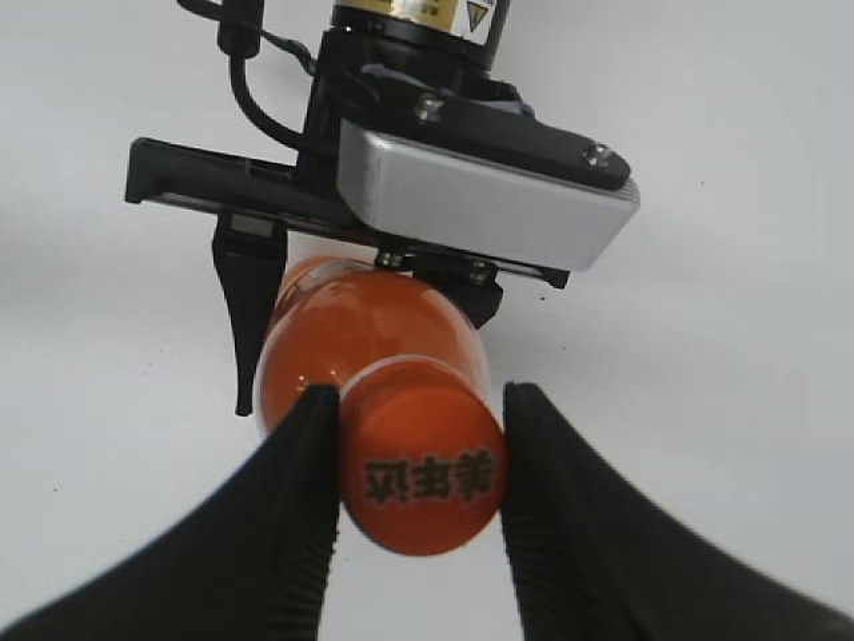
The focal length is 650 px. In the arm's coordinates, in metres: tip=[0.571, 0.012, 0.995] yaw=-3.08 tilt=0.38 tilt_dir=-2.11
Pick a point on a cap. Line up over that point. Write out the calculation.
Cap: pixel (423, 473)
Where the gripper would land: (423, 434)
Gap right in the picture ≈ -0.004 m
Gap up in the picture ≈ -0.002 m
Picture right, in the arm's axes = (cos(yaw), sin(yaw)) = (cos(-3.08), sin(-3.08)) = (-0.998, -0.062)
Picture up, in the arm's axes = (-sin(yaw), cos(yaw)) = (0.062, -0.998)
Move = gap right × picture right + gap up × picture up = -0.004 × (-0.998, -0.062) + (-0.002) × (0.062, -0.998) = (0.004, 0.002) m
Target = tip + move = (0.571, 0.012) + (0.004, 0.002) = (0.575, 0.014) m
Distance to move = √(0.004² + 0.002²) = 0.004 m
Already lined up (within 0.02 m)? 0.004 < 0.02, so yes
